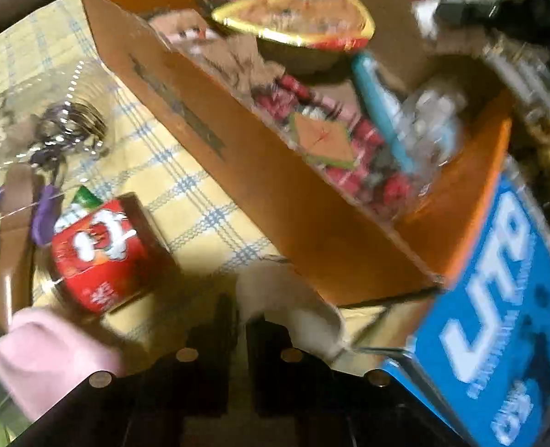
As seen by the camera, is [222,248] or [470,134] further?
[470,134]

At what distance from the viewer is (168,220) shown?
16.3cm

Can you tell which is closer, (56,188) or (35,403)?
(35,403)

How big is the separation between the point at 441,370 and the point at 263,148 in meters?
0.13

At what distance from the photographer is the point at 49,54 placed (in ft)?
0.64

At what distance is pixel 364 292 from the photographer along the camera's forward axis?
11.7 centimetres

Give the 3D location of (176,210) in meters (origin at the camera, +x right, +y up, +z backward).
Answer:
(-0.060, 0.008, -0.166)

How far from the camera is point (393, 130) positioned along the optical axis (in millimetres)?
191

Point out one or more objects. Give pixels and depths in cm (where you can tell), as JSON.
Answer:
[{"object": "blue UTO carton", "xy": [491, 325]}, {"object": "paper cup", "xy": [289, 302], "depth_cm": 14.5}, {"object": "orange cardboard box", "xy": [289, 206], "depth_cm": 11.8}, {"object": "red can", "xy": [97, 256], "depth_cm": 10.6}]

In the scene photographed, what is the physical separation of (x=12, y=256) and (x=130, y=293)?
0.301 feet

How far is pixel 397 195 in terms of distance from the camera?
0.475 feet

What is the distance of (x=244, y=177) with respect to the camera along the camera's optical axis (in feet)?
0.44

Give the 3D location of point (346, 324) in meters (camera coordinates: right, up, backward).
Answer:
(0.044, -0.060, -0.159)

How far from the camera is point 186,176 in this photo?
17.5 centimetres

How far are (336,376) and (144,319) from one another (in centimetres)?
11.3

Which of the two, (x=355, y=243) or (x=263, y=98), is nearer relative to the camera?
(x=355, y=243)

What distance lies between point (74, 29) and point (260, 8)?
0.23 metres

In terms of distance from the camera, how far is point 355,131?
18.4 cm
